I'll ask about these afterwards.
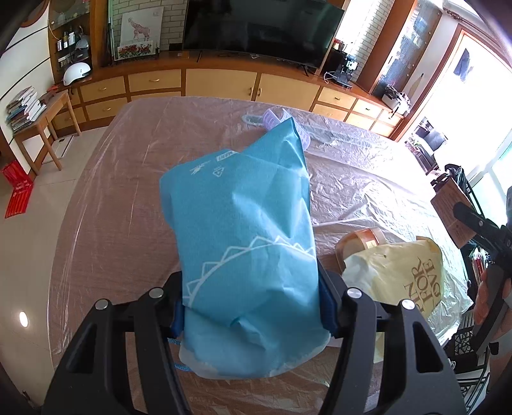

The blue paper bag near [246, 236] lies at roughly 2.9 inches from the camera.
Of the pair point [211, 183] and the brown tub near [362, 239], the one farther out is the brown tub near [362, 239].
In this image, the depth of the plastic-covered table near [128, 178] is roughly 6.9 inches.
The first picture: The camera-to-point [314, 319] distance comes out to 2.9 inches.
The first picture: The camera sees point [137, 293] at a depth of 4.9 inches.
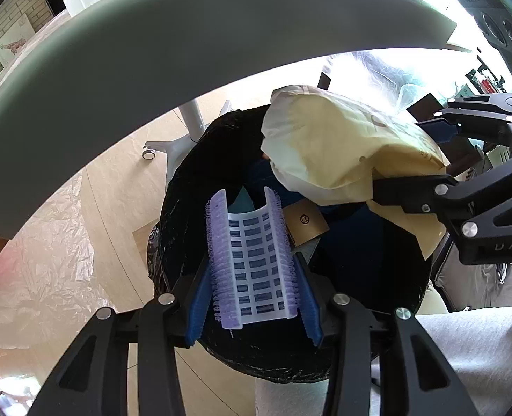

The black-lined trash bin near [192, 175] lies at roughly 7.0 inches from the camera.
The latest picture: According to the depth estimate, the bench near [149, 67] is 1.6 inches from the camera.
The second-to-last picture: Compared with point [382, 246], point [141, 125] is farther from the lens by 3.3 inches.
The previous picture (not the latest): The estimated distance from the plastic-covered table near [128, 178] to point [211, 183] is 5.9 inches.
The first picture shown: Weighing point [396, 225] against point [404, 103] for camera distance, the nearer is point [396, 225].
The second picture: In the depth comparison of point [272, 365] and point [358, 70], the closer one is point [272, 365].
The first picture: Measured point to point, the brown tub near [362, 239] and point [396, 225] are 5.3 inches apart.
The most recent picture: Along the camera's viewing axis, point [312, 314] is 2.8 inches out.
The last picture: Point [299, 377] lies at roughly 4.7 inches from the camera.
